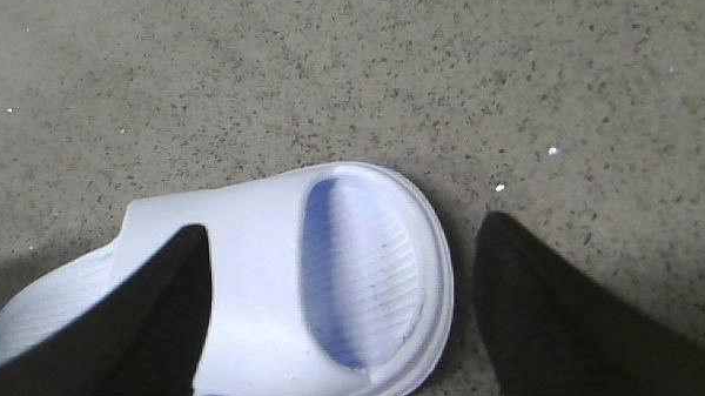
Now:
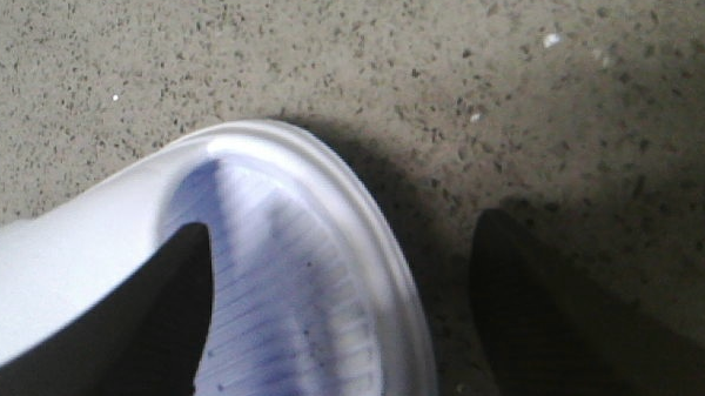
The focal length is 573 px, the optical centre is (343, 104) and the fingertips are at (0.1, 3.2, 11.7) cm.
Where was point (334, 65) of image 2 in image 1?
[416, 143]
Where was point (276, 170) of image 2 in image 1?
[378, 190]
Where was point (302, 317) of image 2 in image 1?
[372, 277]
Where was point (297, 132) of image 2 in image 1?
[393, 172]
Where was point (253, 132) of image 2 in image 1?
[365, 166]
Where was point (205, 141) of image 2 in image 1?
[332, 166]
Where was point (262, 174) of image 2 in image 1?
[365, 191]
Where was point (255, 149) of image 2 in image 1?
[366, 175]
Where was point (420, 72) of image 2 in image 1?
[470, 156]
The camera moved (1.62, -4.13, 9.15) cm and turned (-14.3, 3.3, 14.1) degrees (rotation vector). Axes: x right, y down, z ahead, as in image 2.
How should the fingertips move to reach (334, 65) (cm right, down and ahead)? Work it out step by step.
In image 1: (416, 143)
Lens distortion: small
With the camera's turn undone = (416, 143) rotated by (14.3, -3.3, -14.1) degrees = (373, -15)
Shift in y = -15 - 65 = -80 px
Pixels from centre = -15 - 104 = -119 px
Depth = (focal length * move down - pixels from centre * move ahead) / shift = (573 * (-4.13) - (-119) * 9.15) / (-80) = (-2366.49 - (-1088.85)) / (-80) = -1277.64 / (-80) = 16.0 cm
Right of the camera = (x - centre x) * depth / focal length = (334 - 343) * 16.0 / 573 = -0.3 cm
Down from the camera = (y - centre y) * depth / focal length = (65 - 104) * 16.0 / 573 = -1.1 cm
From the fingertips = (right, down, depth) - fingertips = (-0.3, -1.1, 16.0) - (0.1, 3.2, 11.7) = (-0.4, -4.3, 4.3) cm
Between the fingers? no
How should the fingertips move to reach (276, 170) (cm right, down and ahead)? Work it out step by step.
In image 1: (378, 190)
Lens distortion: small
With the camera's turn undone = (378, 190) rotated by (14.3, -3.3, -14.1) degrees = (347, 41)
Shift in y = 41 - 170 = -129 px
Pixels from centre = 41 - 104 = -63 px
Depth = (focal length * move down - pixels from centre * move ahead) / shift = (573 * (-4.13) - (-63) * 9.15) / (-129) = (-2366.49 - (-576.45)) / (-129) = -1790.04 / (-129) = 13.9 cm
Right of the camera = (x - centre x) * depth / focal length = (276 - 343) * 13.9 / 573 = -1.6 cm
Down from the camera = (y - centre y) * depth / focal length = (170 - 104) * 13.9 / 573 = 1.6 cm
From the fingertips = (right, down, depth) - fingertips = (-1.6, 1.6, 13.9) - (0.1, 3.2, 11.7) = (-1.7, -1.6, 2.2) cm
Between the fingers? no
